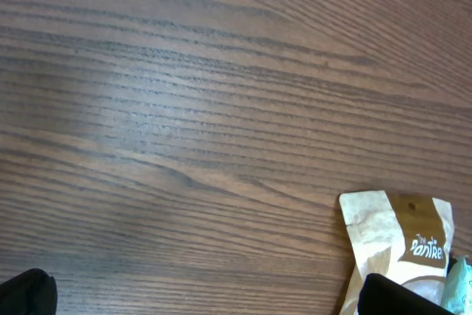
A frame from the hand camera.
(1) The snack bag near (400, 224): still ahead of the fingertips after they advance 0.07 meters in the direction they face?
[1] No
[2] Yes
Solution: [2] Yes
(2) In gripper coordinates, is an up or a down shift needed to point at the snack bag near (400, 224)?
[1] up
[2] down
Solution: [2] down
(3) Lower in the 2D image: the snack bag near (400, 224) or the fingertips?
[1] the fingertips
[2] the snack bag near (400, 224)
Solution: [1] the fingertips
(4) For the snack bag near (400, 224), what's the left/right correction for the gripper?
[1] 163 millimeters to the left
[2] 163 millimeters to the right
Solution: [2] 163 millimeters to the right
